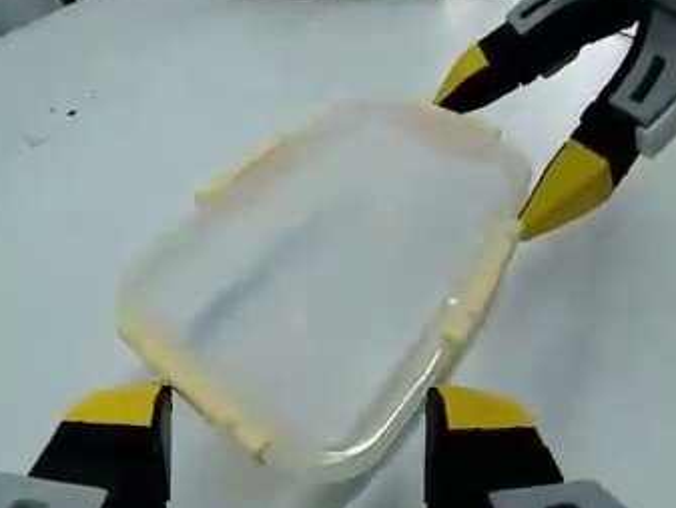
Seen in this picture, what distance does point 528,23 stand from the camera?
0.176 metres

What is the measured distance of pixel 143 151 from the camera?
0.302m

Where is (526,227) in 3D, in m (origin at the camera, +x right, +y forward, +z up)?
(0.076, 0.158, 0.008)

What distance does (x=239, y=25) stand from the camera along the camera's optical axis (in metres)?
0.494

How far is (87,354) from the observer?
0.619 ft

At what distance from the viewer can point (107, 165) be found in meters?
0.290

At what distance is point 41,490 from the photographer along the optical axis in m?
0.054

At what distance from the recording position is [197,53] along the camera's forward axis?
43.1 centimetres

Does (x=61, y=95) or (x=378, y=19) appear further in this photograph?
(x=378, y=19)

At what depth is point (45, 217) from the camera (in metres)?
0.252

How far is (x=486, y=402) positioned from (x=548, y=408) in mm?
106

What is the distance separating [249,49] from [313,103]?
0.154 metres

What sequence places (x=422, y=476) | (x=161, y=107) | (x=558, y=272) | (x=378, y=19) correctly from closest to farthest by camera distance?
1. (x=422, y=476)
2. (x=558, y=272)
3. (x=161, y=107)
4. (x=378, y=19)

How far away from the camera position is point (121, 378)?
18.3 cm

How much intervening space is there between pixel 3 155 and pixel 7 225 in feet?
0.388

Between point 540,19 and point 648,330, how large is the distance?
18.4 centimetres

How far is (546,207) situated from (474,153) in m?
0.057

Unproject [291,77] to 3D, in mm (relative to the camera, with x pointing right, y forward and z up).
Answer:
(-43, 380, 168)

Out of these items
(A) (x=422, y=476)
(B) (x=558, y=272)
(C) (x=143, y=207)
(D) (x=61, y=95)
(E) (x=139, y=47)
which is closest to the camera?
(A) (x=422, y=476)

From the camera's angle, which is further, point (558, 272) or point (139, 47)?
point (139, 47)

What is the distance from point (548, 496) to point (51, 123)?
45.7cm

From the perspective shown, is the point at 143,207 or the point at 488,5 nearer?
the point at 143,207

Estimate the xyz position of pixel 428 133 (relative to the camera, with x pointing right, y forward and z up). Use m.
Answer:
(0.047, 0.207, 0.060)
